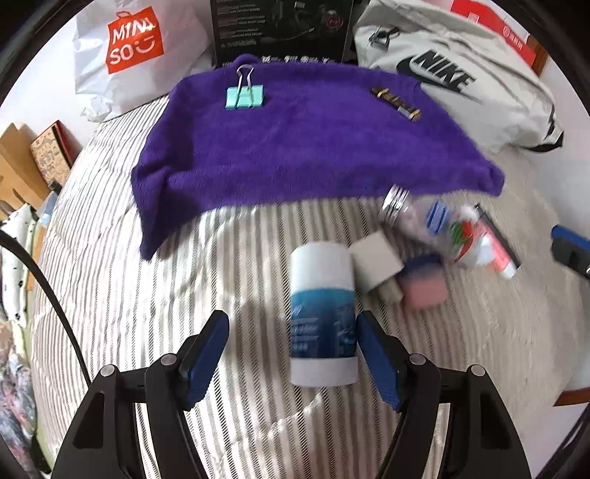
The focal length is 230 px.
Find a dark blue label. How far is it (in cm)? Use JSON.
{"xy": [322, 318], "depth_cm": 10.6}
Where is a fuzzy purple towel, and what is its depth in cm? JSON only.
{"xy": [322, 137], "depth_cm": 19.8}
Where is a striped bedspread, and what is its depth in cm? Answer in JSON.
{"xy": [132, 310], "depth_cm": 13.4}
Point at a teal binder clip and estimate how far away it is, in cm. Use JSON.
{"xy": [249, 97], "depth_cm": 20.9}
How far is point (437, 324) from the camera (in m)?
0.14
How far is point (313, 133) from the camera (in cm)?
19.9
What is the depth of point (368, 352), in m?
0.09
